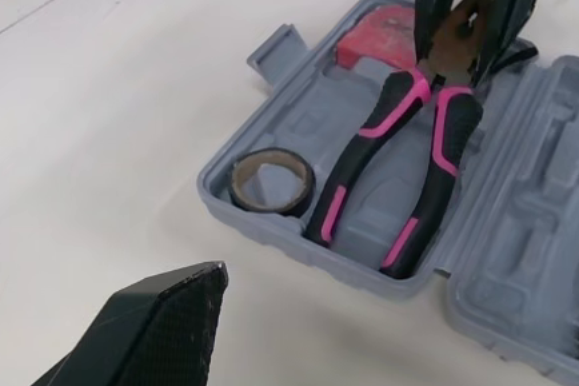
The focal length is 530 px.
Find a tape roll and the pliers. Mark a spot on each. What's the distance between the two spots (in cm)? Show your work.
Tape roll: at (247, 166), depth ≈ 26.6 cm
Pliers: at (446, 66), depth ≈ 26.3 cm
Gap in the image plane ≈ 11.2 cm
Depth gap = 26.6 - 26.3 = 0.3 cm
Straight-line distance = √(gap in the image plane² + depth gap²) = √(11.2² + 0.3²) = 11.2 cm
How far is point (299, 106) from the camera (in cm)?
29.4
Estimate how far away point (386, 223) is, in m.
0.256
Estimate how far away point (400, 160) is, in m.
0.280
